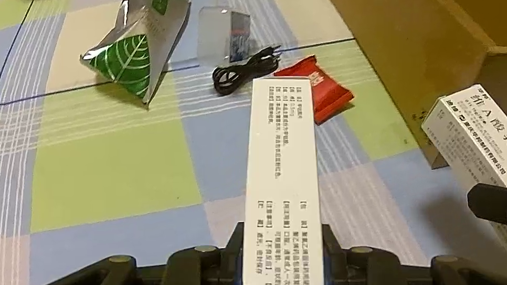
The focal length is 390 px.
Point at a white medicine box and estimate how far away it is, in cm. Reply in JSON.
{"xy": [281, 192], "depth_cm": 12.8}
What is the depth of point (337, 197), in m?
0.306
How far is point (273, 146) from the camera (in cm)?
13.8
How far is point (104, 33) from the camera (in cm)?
43.6
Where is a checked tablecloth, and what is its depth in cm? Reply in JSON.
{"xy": [83, 171], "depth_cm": 30.5}
